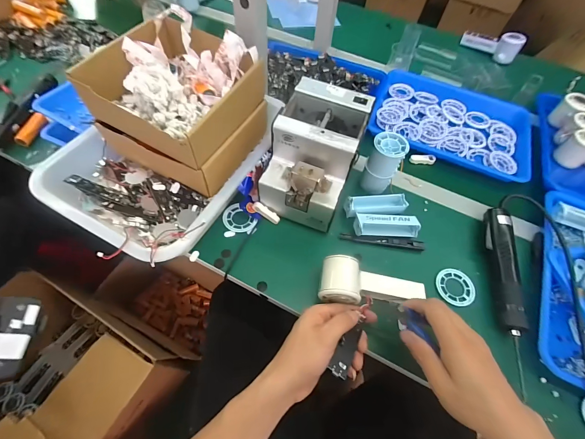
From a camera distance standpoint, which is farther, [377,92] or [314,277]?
[377,92]

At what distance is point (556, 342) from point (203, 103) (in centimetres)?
61.0

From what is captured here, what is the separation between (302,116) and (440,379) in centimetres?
40.5

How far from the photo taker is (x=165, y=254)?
35.9cm

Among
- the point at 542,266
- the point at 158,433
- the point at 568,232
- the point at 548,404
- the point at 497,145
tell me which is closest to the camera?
the point at 548,404

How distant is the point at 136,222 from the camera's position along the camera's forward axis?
40.7 cm

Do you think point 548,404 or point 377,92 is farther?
point 377,92

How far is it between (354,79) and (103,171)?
575 millimetres

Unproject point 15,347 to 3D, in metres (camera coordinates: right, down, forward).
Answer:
(-0.384, 0.177, 0.392)

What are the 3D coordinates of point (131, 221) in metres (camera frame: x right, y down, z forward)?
(-0.230, 0.003, 0.405)

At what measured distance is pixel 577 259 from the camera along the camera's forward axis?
0.458 metres

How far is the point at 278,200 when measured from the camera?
1.566 feet

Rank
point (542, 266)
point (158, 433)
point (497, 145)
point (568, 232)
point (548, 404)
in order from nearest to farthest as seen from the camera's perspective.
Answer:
1. point (548, 404)
2. point (542, 266)
3. point (568, 232)
4. point (497, 145)
5. point (158, 433)

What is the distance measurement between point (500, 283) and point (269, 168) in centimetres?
39.6

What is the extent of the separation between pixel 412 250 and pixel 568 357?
0.242m

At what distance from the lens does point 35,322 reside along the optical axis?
0.415 meters

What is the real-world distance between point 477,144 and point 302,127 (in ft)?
1.481

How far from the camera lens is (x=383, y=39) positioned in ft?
2.981

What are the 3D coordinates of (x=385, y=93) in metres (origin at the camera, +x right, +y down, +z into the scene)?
(0.226, -0.305, 0.683)

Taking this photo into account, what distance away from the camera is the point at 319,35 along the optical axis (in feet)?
2.423

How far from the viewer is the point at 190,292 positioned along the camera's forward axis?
106.0 cm

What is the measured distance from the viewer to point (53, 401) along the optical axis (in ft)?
2.254
